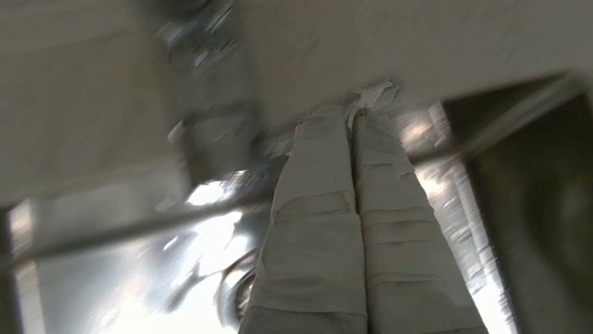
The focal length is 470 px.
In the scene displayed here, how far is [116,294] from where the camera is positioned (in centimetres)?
49.3

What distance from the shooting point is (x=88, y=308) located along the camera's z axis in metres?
0.486

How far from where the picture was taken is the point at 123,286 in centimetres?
49.8

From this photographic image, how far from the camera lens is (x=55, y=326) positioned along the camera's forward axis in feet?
1.579

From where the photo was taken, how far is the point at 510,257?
1.603 ft

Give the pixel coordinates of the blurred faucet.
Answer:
(196, 55)
